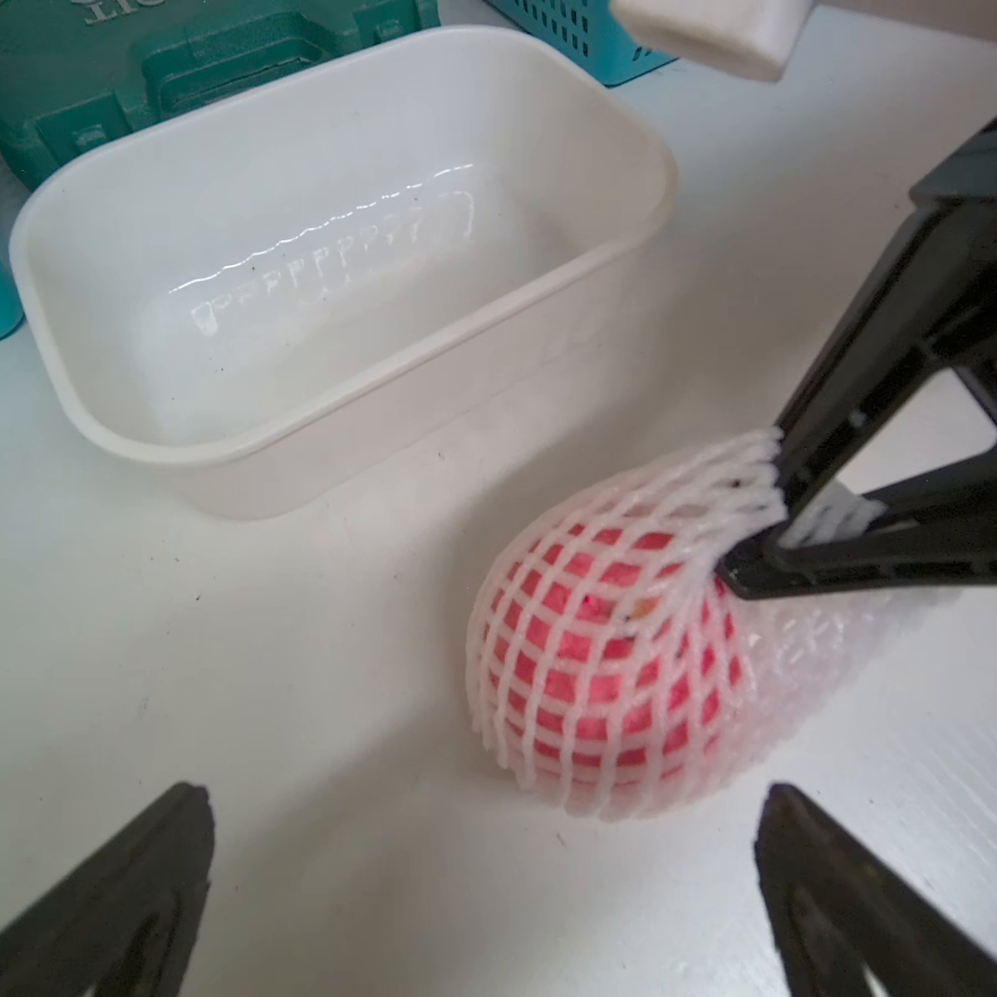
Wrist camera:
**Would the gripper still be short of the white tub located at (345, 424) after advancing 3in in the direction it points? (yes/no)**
yes

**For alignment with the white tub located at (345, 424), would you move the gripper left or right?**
left

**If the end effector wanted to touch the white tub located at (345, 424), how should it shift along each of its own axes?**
left by 1.9in, up by 0.8in and forward by 4.8in

